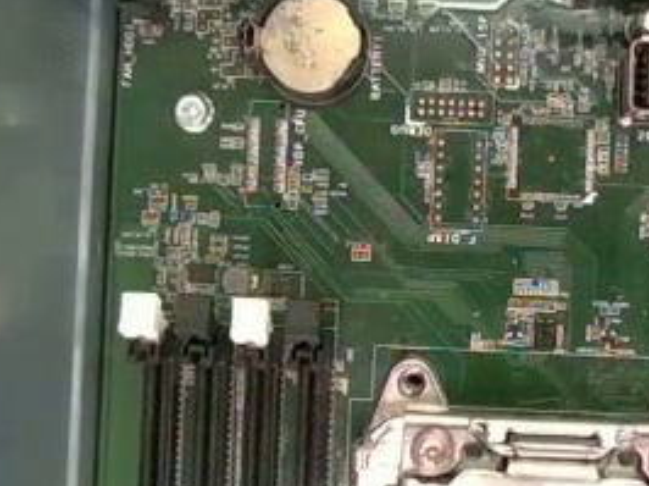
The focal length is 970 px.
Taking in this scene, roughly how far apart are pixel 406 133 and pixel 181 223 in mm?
49

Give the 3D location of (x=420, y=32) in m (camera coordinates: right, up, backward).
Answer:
(0.020, 0.042, -0.194)

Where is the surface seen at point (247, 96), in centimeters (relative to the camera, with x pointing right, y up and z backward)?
(-1.5, 3.0, -19.9)

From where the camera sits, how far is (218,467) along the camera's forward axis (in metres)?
0.20

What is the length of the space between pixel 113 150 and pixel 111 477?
6.6 centimetres

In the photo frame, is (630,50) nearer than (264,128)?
Yes

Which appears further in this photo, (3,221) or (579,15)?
(579,15)

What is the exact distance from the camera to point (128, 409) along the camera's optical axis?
0.20 m

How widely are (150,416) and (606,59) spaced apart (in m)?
0.12

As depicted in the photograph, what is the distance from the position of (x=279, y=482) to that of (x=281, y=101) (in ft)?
0.25

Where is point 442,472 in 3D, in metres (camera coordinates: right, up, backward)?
(0.023, -0.044, -0.186)

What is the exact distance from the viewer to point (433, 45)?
0.19 meters

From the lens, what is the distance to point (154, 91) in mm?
202

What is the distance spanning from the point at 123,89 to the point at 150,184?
0.79 inches

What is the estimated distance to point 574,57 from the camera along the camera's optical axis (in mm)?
189

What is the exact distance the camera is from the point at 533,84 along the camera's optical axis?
19.0 centimetres

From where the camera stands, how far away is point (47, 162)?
0.18m

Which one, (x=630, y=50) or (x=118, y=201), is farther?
(x=118, y=201)

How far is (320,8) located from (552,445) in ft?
0.32

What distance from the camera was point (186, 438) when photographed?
0.20 m

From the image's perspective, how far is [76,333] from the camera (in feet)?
0.64
